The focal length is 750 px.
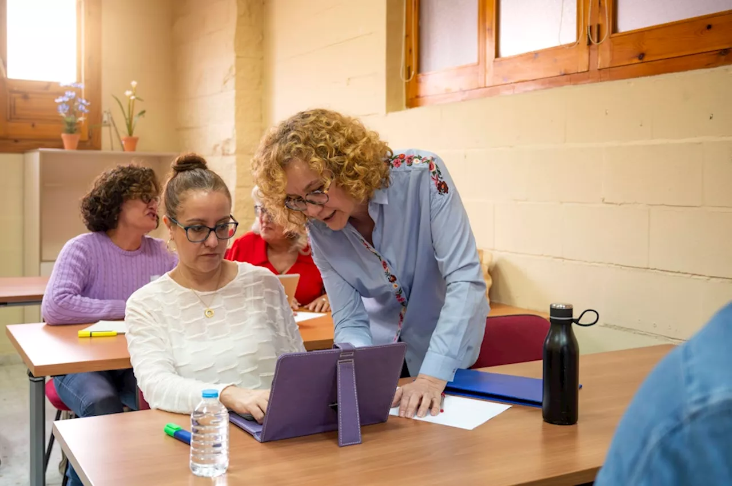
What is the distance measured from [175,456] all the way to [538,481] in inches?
24.9

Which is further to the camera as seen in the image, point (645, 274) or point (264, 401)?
point (645, 274)

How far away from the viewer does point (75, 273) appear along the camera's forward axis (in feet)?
9.45

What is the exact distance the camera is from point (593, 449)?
1397mm

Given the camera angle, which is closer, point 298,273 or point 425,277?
point 425,277

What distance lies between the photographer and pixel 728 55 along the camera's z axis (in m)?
2.40

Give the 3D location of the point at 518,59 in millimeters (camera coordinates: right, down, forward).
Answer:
(656, -789, 3223)

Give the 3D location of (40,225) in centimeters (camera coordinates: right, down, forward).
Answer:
(-224, -12, 517)

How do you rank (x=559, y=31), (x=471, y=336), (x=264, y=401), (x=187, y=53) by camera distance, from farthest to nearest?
1. (x=187, y=53)
2. (x=559, y=31)
3. (x=471, y=336)
4. (x=264, y=401)

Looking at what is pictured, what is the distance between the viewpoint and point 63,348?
2.41 m

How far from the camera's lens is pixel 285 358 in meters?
1.35

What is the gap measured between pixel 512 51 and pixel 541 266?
0.97m

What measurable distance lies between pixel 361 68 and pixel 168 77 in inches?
102

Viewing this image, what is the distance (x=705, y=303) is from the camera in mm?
2408

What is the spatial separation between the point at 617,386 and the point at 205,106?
432 cm

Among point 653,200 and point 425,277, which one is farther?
point 653,200

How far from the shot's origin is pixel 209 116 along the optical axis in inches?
215

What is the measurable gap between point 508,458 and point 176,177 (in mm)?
1158

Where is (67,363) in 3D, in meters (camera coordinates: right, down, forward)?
(-0.88, 0.35, 2.21)

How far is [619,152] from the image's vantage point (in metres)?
2.67

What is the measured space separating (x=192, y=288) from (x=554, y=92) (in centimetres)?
169

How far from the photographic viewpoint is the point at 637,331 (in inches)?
104

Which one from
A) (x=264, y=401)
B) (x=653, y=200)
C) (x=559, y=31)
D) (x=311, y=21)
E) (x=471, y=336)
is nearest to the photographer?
(x=264, y=401)
